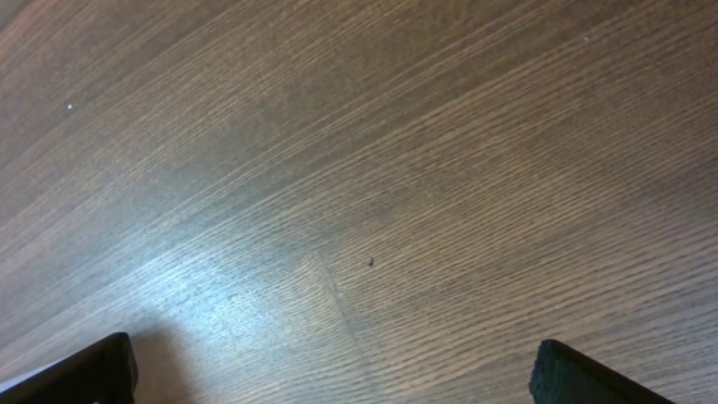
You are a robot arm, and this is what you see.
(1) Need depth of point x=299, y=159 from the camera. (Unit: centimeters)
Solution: 25.3
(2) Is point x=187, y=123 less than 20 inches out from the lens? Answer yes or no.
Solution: Yes.
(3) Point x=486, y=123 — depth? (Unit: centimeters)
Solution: 22.4
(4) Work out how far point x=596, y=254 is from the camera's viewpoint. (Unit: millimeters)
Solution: 213
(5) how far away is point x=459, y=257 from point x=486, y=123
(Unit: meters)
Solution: 0.075
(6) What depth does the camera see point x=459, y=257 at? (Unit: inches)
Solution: 9.1
